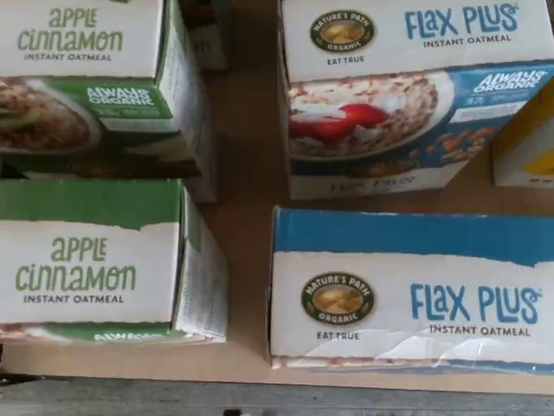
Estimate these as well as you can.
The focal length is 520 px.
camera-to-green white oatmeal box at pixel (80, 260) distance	21 centimeters
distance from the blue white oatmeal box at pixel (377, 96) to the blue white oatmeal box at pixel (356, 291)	10 centimeters
